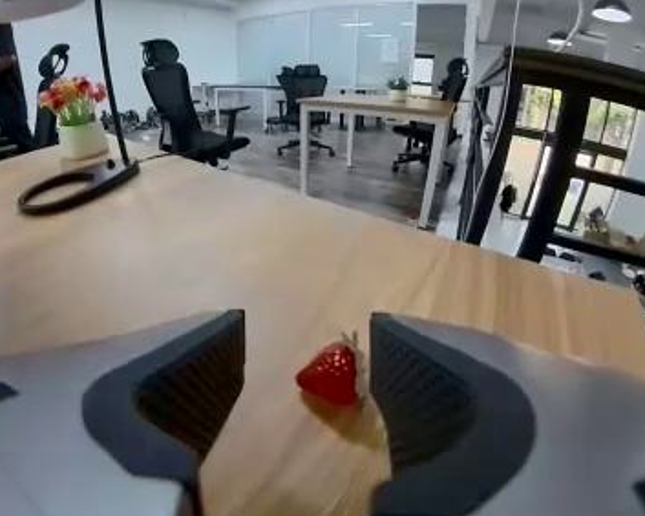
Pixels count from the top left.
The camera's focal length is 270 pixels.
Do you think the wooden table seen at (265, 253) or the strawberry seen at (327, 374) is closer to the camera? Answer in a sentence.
In this photo, of the wooden table seen at (265, 253) and the strawberry seen at (327, 374), the one closer to the camera is the strawberry.
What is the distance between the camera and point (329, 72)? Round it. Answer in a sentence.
Relative to the camera, point (329, 72) sits at a depth of 4.7 metres.
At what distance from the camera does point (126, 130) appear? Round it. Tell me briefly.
Point (126, 130) lies at roughly 4.1 metres from the camera.
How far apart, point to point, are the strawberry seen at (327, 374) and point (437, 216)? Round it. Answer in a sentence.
The distance separating the strawberry seen at (327, 374) and point (437, 216) is roughly 1.9 metres.
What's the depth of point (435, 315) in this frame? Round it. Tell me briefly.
From the lens, point (435, 315) is about 0.2 metres away.
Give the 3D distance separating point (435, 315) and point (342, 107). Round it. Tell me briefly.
The Euclidean distance from point (435, 315) to point (342, 107) measures 1.7 metres.
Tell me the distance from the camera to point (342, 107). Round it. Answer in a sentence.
Relative to the camera, point (342, 107) sits at a depth of 1.6 metres.
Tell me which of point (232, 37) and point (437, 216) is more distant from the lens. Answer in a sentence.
Comparing point (437, 216) and point (232, 37), the more distant object is point (232, 37).
